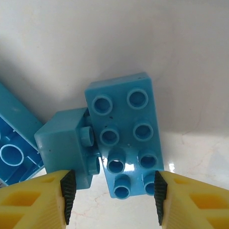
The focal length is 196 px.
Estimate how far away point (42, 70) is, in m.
0.11
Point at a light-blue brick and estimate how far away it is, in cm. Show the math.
Location: (125, 134)
Edges: (97, 144), (158, 131)
Size in the image = √((158 − 97)² + (144 − 131)²) = 62 px
True size ≈ 3.1 cm
Depth = focal length × true size / size in the image = 196 × 3.1 / 62 = 9.8 cm
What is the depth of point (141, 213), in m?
0.14
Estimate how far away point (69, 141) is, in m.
0.09
